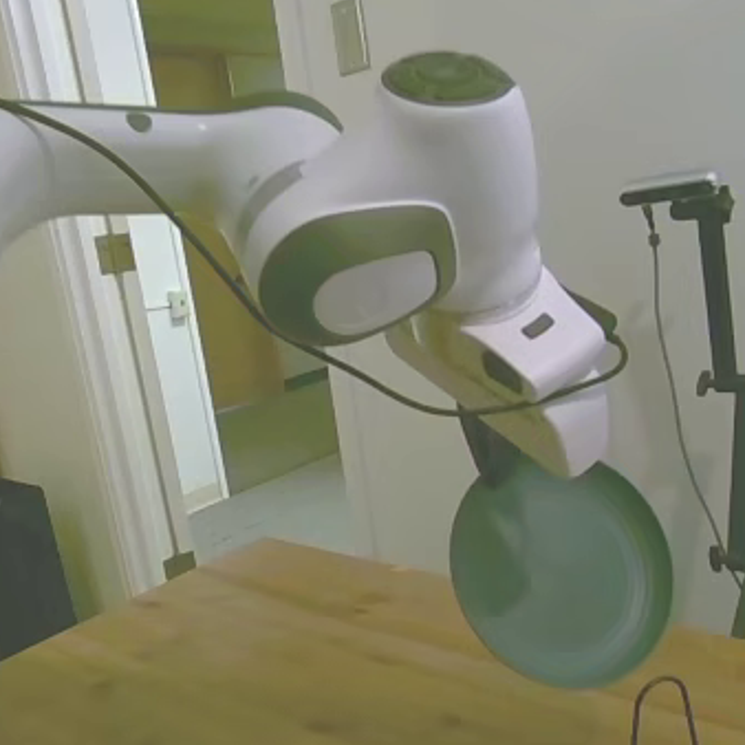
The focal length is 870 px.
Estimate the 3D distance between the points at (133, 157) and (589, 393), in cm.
30.1
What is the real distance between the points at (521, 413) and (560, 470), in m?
0.045
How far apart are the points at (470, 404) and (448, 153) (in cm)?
21.9
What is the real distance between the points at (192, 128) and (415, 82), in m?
0.144
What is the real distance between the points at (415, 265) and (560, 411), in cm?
13.7
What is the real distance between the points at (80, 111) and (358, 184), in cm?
16.1
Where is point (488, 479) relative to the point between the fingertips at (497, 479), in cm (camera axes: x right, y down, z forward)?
-0.9, -0.1, -1.4
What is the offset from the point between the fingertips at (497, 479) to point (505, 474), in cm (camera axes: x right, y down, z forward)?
0.5, -0.4, -1.7
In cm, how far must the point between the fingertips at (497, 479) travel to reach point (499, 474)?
2.7
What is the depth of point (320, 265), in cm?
44.1
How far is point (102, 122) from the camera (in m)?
0.475
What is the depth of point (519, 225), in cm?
48.4
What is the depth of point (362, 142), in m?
0.444
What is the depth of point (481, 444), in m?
0.667
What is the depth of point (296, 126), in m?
0.499
